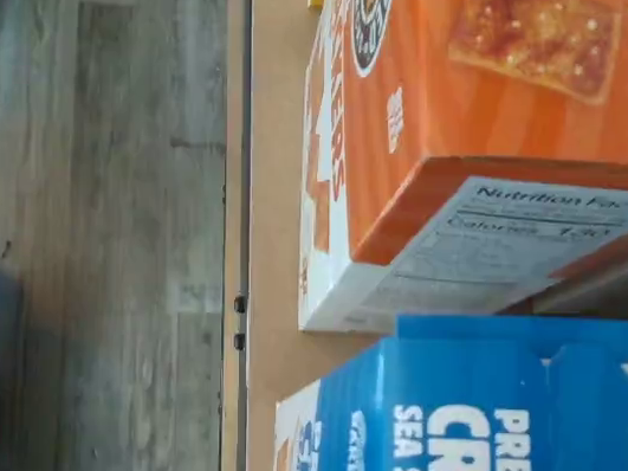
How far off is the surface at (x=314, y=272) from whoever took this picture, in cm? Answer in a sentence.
Along the camera's viewing axis, the surface at (x=314, y=272) is 28.5 centimeters out.

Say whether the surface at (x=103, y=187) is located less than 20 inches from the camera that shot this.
no

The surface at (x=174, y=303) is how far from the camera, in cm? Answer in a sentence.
Along the camera's viewing axis, the surface at (x=174, y=303) is 103.5 centimeters out.

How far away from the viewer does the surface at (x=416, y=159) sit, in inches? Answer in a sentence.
From the lens, the surface at (x=416, y=159) is about 5.6 inches away.

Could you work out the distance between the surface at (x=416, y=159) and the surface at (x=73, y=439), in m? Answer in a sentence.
Measured in 3D, the distance from the surface at (x=416, y=159) to the surface at (x=73, y=439) is 0.935 meters.

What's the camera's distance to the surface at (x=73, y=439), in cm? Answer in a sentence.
The surface at (x=73, y=439) has a depth from the camera of 96.3 centimeters.

